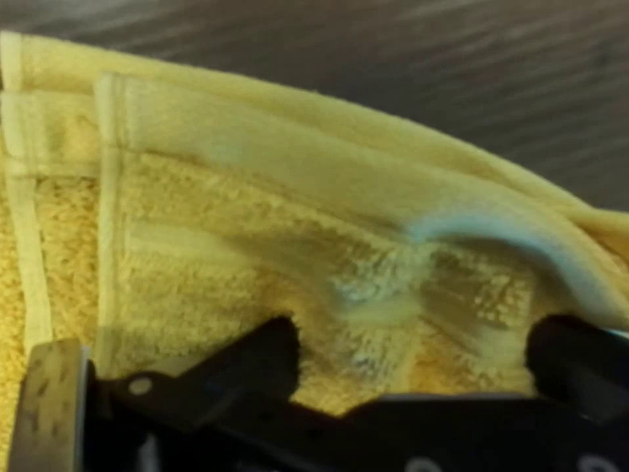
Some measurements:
Not the pixel distance, the real one: how far is point <533, 86> from the yellow terry towel at <190, 197> in metres? Round it. Leave out the unit.
0.10

Say the depth of the yellow terry towel at <190, 197>. (Unit: metres) Round it. Leave out the unit.
0.13

What's the distance between point <150, 391> and point <324, 51> in metres? Round it. Leave out the unit.
0.10

Looking at this photo, what's the depth of point <14, 111> in metres? Round it. Leave out the unit.
0.12

Which is the more faraway one, point <150, 391> or point <324, 51>?
point <324, 51>

